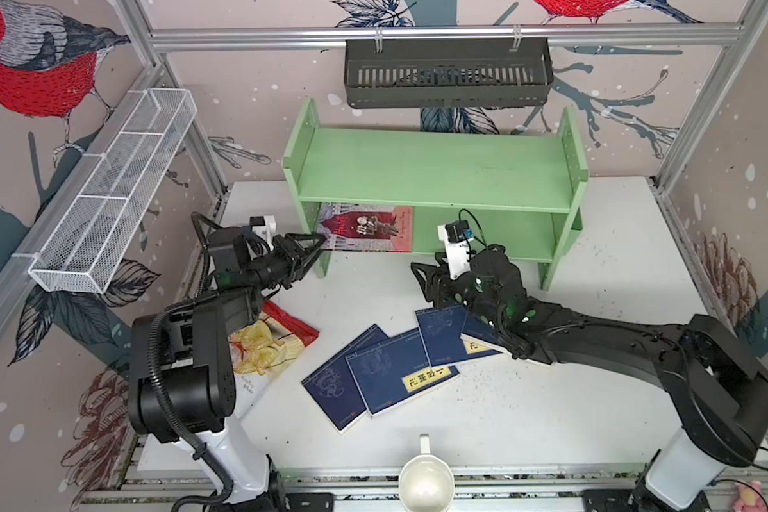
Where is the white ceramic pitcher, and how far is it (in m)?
(426, 482), 0.766 m
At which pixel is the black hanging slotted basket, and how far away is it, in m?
(379, 72), 0.953 m
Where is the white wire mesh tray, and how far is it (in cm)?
(96, 223), 74.4 cm
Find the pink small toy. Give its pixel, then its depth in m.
(749, 502), 0.738 m
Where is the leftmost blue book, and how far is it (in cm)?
(333, 386), 87.6 cm
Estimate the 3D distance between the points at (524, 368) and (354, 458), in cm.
35.7
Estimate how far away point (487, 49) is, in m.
0.942
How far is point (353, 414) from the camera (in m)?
0.834
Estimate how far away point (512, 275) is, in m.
0.647
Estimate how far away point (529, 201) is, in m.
0.815
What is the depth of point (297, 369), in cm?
91.0
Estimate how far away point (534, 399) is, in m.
0.880
